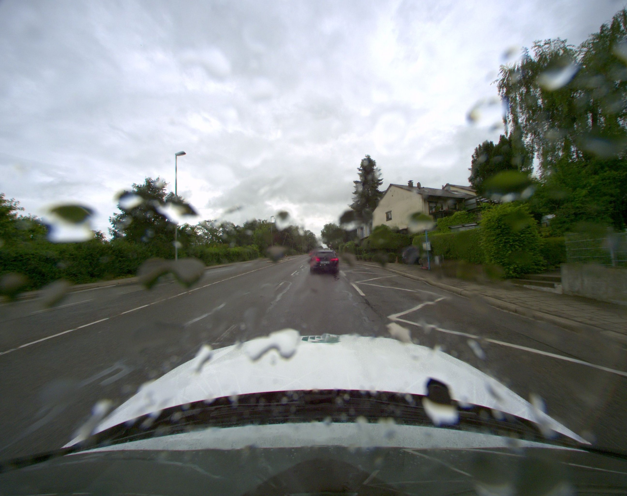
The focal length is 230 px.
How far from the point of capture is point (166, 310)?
245 inches

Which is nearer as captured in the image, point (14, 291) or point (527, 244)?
point (527, 244)

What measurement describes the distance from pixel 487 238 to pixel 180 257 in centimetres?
2367

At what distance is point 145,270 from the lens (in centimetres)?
1854

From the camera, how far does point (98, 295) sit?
939 cm

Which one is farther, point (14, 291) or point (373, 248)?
point (373, 248)

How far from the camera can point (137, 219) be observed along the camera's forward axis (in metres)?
19.0

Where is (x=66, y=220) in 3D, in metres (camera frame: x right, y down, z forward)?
(-59.30, -5.96, 55.24)

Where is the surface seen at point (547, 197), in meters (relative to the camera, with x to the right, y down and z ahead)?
(10.75, -2.24, 10.96)

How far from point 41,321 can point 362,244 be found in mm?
24137

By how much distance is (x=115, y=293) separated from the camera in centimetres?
973

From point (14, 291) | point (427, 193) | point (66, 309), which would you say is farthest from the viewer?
point (427, 193)

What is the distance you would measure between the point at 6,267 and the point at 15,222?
8.81 ft

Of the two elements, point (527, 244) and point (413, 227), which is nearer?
point (527, 244)

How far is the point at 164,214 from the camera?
1983 cm

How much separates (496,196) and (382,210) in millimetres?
13312

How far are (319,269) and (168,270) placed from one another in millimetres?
15015

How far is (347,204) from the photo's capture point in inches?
1730

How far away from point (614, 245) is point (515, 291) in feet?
7.36

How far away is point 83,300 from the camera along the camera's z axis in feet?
27.9

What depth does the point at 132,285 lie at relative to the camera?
484 inches

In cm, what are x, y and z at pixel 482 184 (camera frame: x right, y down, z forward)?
(1520, -567, 2171)

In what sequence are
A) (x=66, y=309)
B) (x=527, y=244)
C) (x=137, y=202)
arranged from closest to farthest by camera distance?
(x=66, y=309) < (x=527, y=244) < (x=137, y=202)
